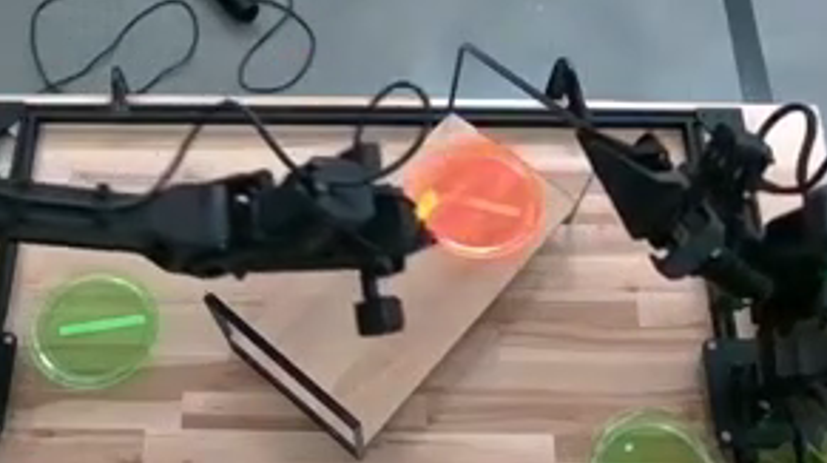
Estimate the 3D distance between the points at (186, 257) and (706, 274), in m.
0.43
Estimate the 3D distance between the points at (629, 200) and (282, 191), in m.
0.27
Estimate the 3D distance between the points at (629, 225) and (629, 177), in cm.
3.7
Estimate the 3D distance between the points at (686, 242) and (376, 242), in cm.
26.3
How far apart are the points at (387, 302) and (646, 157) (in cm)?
25.8
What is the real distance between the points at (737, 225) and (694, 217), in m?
0.04
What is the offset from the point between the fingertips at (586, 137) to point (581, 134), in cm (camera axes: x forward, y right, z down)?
1.3, -0.1, -0.4
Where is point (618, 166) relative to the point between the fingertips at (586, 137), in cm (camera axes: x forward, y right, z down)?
-1.6, 1.9, 2.4
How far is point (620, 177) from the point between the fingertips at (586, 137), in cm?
4.2
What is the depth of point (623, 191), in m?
0.70
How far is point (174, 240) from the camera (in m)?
0.73
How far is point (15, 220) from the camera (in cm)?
68.3
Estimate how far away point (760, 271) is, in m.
0.73
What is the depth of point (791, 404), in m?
0.91
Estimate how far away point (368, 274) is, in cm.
85.5
